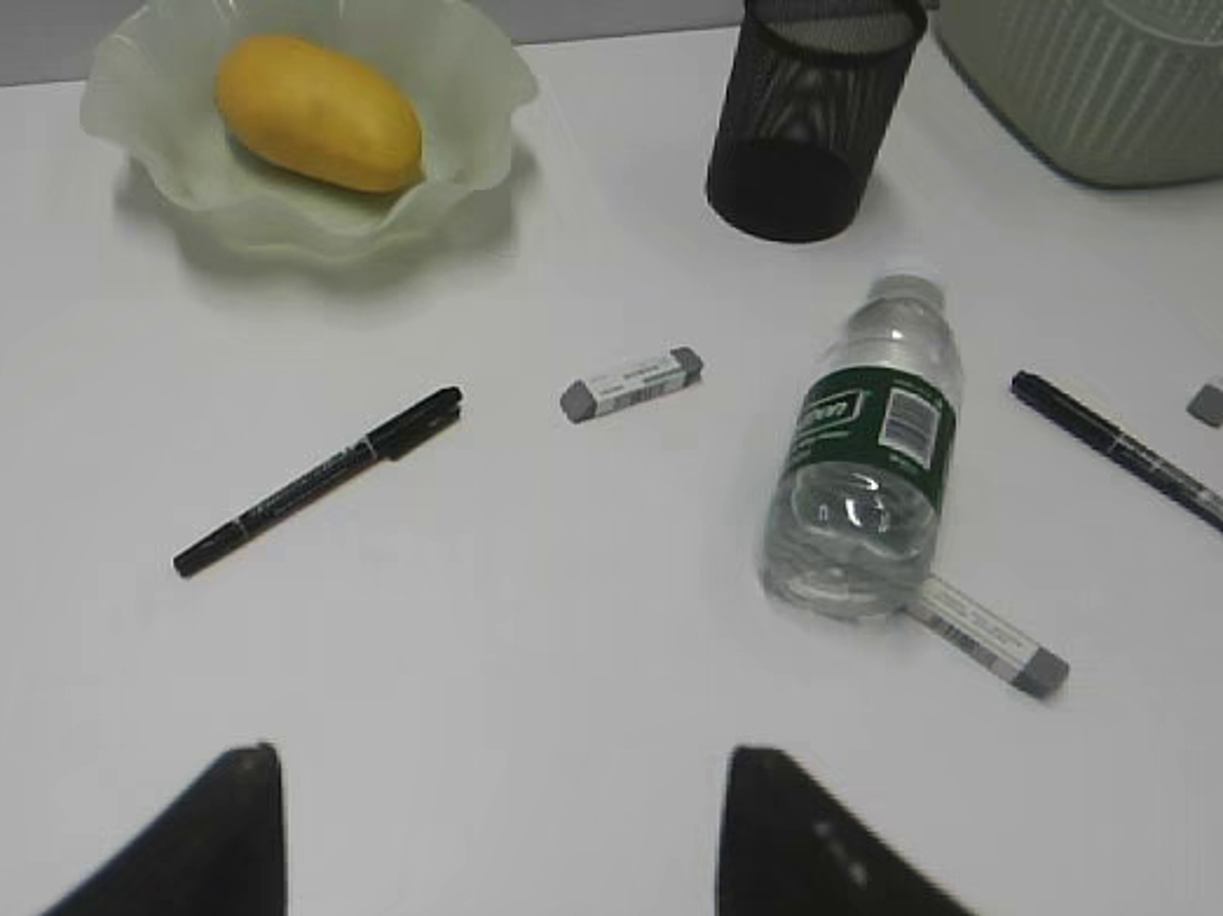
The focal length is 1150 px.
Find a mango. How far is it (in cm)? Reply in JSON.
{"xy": [315, 111], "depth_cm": 55.2}
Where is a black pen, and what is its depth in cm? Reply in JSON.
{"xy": [387, 443], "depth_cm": 48.0}
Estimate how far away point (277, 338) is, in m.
0.525
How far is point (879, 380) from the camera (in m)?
0.439
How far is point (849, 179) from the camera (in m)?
0.555
